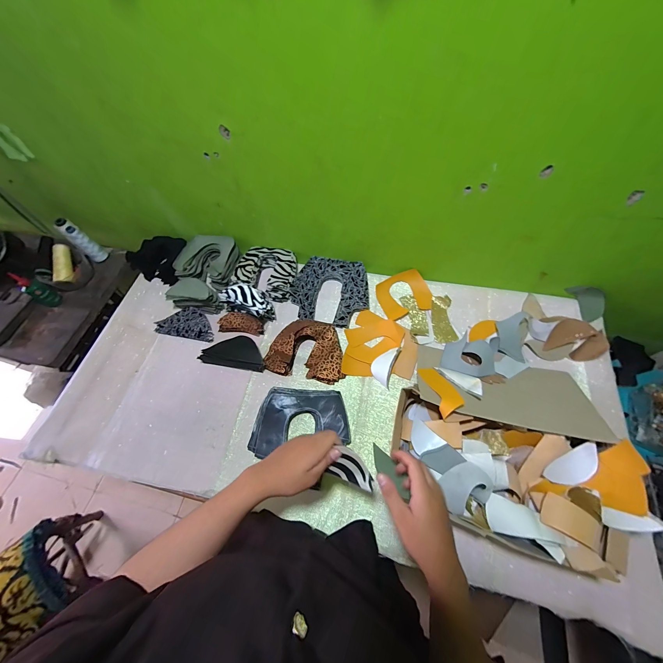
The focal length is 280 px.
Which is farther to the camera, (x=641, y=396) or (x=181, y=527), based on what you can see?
(x=641, y=396)

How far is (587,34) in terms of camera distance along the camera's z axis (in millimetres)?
320

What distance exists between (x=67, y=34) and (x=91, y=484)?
1592 millimetres

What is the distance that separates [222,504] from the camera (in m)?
0.35

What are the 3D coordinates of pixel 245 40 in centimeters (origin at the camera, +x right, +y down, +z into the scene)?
(-12.6, -42.7, 40.9)

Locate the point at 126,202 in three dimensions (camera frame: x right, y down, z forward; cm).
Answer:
(-56.0, -35.0, 76.0)

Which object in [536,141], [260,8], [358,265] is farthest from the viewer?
[358,265]

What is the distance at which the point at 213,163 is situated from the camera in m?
0.59

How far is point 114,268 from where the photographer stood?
84.4 cm

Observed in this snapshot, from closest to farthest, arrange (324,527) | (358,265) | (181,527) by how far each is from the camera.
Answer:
(181,527), (324,527), (358,265)

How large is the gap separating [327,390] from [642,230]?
2.203 feet

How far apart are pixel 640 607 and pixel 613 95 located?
73.7 cm

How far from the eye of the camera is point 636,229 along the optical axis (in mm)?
518

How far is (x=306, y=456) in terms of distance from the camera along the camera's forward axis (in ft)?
1.23

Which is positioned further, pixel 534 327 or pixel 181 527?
pixel 534 327

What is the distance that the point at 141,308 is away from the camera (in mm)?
765

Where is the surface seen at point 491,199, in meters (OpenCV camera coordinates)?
(0.294, -0.243, 0.512)

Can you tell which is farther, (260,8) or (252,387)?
(252,387)

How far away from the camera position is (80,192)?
774mm

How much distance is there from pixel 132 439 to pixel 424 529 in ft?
1.99

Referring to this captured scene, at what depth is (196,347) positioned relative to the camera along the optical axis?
27.18 inches

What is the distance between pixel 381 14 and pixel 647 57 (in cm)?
32.2

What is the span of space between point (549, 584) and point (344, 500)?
0.35m
